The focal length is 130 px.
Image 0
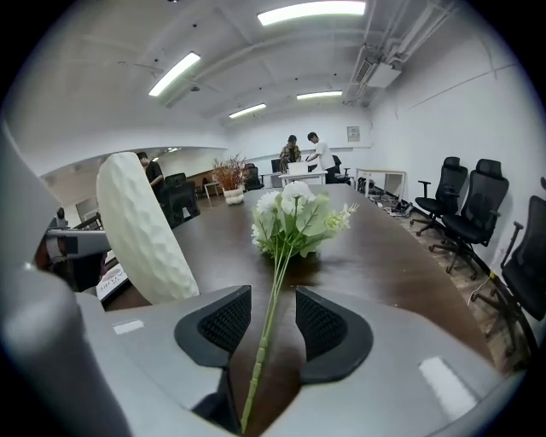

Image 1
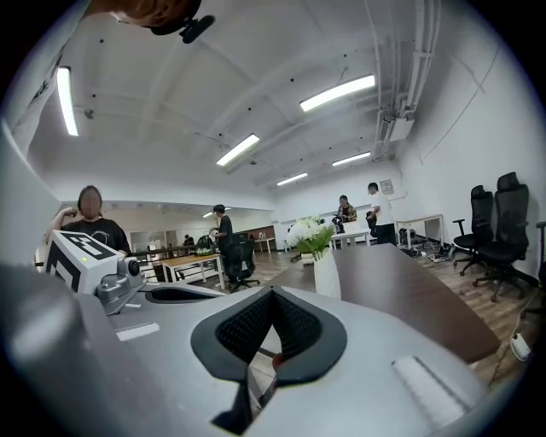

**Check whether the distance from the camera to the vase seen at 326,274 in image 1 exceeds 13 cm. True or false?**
True

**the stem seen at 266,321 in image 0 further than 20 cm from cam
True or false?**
False

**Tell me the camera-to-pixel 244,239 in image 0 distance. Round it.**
Approx. 33 cm

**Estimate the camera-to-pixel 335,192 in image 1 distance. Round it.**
Approx. 478 cm

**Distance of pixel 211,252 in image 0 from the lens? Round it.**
Approx. 29 cm

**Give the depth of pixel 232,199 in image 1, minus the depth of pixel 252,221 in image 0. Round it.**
394 cm

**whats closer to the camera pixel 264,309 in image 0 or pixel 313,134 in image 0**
Pixel 264,309 in image 0

